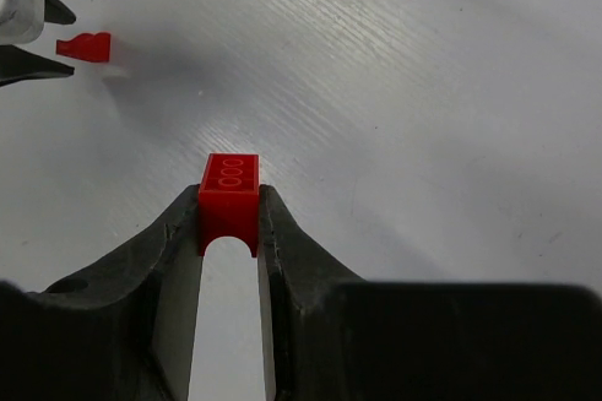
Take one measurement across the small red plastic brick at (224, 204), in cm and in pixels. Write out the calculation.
Actual size ≈ 1.5 cm
Opposite edges: (198, 204), (257, 205)
Size in pixels = √((257 - 198)² + (205 - 204)²) = 59 px
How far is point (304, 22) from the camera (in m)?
0.263
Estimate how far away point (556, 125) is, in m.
0.215
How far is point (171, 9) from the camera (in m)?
0.298
